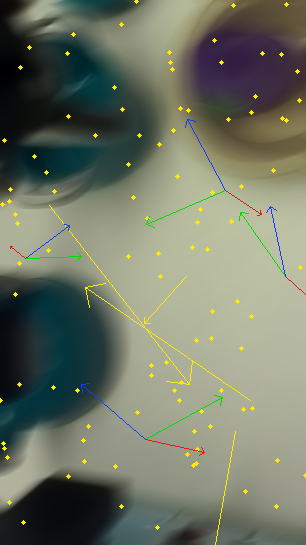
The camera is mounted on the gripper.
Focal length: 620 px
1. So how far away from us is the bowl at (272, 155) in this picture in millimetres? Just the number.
461
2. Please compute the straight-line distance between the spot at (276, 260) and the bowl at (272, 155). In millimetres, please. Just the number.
83
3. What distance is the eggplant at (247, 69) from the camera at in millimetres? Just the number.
426
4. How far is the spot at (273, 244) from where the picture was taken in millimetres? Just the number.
486
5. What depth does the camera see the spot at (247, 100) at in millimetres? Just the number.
443
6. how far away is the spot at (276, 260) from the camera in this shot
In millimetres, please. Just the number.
486
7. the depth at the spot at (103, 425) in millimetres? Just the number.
542
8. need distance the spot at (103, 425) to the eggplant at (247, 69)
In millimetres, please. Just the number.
312
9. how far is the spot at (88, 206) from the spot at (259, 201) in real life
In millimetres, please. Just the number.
153
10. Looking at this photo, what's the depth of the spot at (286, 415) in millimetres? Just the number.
486
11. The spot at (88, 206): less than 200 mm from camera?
No
